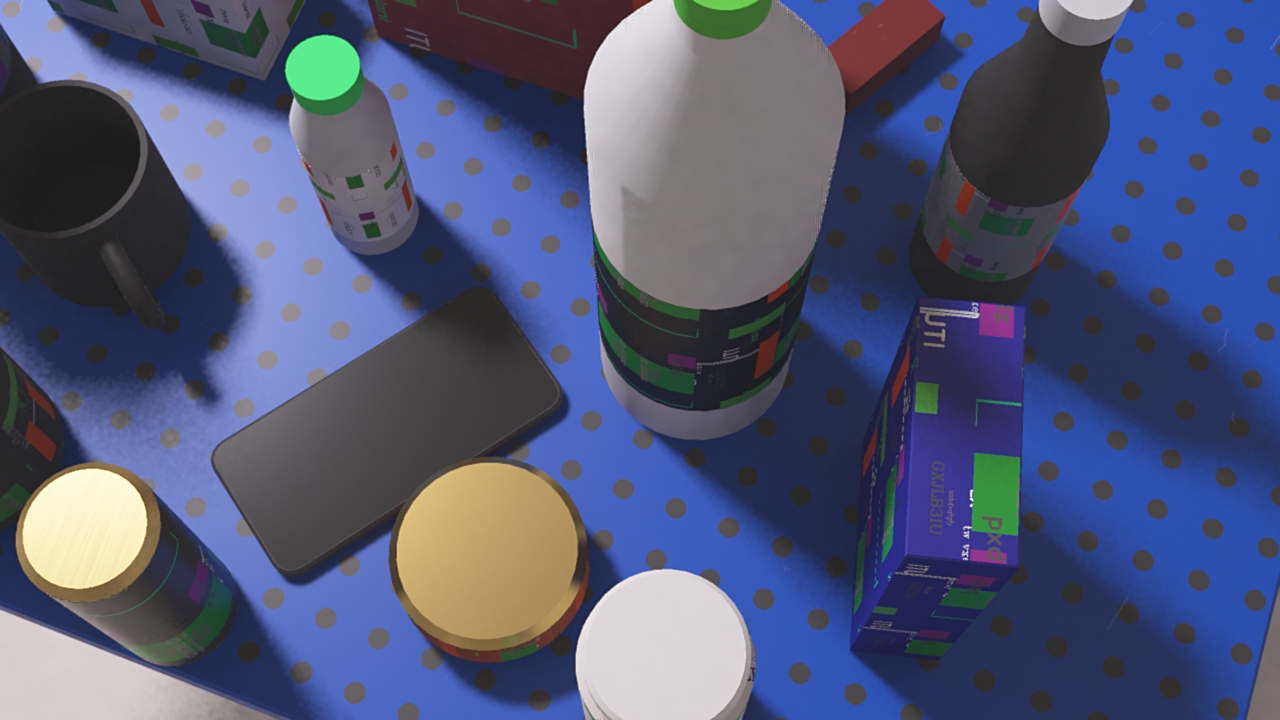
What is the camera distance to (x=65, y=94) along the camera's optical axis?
0.753 metres

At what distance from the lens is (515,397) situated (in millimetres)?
765

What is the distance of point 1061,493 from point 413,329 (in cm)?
30.5

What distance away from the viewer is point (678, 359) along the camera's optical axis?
67.3 centimetres

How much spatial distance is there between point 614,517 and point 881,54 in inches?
10.26

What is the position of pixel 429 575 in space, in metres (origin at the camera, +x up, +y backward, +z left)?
(-0.091, -0.708, 0.089)

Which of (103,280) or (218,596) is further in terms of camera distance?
(103,280)

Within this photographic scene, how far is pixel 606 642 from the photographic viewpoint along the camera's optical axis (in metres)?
0.607

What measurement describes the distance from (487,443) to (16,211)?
0.247 m

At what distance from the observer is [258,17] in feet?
2.625

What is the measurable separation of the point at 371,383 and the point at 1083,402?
0.327m

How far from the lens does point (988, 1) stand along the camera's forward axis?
0.848 metres

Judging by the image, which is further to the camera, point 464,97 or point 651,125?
point 464,97

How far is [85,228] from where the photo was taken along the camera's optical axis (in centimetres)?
72.1

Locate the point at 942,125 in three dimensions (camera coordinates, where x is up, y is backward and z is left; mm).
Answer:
(115, -823, -149)

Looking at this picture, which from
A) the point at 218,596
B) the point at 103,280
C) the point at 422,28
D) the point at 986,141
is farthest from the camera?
the point at 422,28

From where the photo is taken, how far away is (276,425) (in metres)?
0.760
